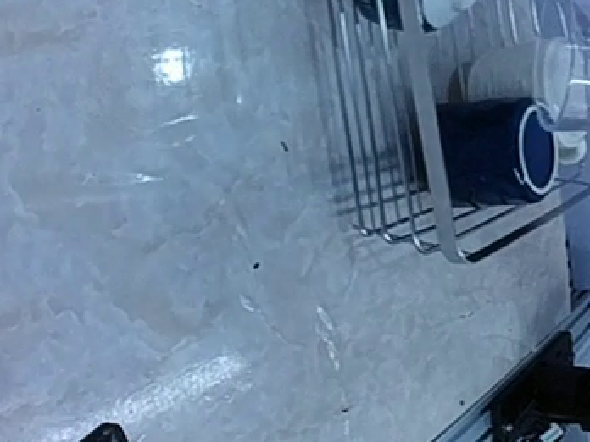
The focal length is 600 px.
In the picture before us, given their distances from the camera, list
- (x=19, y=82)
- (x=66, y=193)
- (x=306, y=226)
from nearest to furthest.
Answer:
1. (x=19, y=82)
2. (x=66, y=193)
3. (x=306, y=226)

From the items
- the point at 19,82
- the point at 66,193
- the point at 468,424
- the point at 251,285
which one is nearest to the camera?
the point at 19,82

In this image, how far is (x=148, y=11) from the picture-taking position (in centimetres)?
33.6

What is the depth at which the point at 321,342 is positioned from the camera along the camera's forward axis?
0.433m

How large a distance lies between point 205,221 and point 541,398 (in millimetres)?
464

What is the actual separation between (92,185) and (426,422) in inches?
14.41

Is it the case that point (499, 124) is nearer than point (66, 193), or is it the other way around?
point (66, 193)

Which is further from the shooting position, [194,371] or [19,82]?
[194,371]

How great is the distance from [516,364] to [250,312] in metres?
0.380

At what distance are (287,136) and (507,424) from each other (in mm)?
408

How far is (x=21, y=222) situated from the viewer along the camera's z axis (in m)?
0.292

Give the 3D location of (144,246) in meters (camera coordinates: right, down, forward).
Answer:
(-0.087, 0.015, 0.341)

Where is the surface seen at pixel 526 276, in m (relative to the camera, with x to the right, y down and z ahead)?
(0.261, 0.067, 0.646)

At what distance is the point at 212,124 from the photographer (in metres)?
0.370

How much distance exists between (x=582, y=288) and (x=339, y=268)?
1.715 feet

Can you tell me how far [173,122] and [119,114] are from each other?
0.119 feet

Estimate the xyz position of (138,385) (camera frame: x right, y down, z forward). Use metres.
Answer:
(-0.093, 0.096, 0.337)

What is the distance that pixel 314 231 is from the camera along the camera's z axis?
42.9 centimetres

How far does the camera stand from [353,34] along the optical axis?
1.484ft

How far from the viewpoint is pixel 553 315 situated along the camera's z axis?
0.697 m

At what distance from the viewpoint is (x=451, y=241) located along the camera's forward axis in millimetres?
351

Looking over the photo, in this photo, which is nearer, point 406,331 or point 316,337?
point 316,337

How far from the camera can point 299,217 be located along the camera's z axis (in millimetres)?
419
